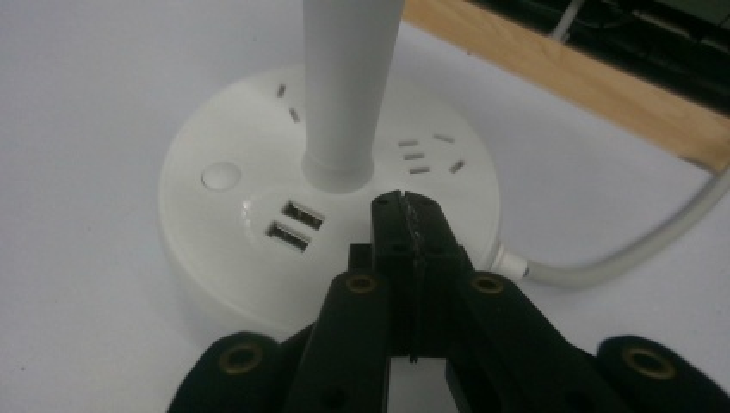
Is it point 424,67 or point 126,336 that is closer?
point 126,336

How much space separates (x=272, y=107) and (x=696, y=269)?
0.190m

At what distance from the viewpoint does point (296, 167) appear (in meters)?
0.125

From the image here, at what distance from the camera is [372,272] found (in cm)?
7.5

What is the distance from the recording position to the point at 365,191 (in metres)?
0.122

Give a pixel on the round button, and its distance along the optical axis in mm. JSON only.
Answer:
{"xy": [219, 176], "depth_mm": 120}

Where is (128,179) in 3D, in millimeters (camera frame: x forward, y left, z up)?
(150, 95, 11)

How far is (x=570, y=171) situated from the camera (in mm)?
183

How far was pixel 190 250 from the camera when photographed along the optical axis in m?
0.106

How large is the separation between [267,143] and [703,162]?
26.4 centimetres

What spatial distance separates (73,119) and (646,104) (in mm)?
341

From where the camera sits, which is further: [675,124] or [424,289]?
[675,124]

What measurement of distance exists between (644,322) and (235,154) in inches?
6.49

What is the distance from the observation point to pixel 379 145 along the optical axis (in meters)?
0.135

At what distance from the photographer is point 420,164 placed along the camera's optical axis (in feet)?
0.433

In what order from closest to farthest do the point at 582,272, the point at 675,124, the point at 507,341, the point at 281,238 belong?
the point at 507,341
the point at 281,238
the point at 582,272
the point at 675,124

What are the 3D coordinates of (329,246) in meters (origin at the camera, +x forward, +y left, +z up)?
(0.111, 0.010, -0.012)

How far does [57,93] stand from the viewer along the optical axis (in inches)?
6.70

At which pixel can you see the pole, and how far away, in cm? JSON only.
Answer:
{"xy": [348, 95], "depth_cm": 7.7}

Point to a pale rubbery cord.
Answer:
(620, 253)
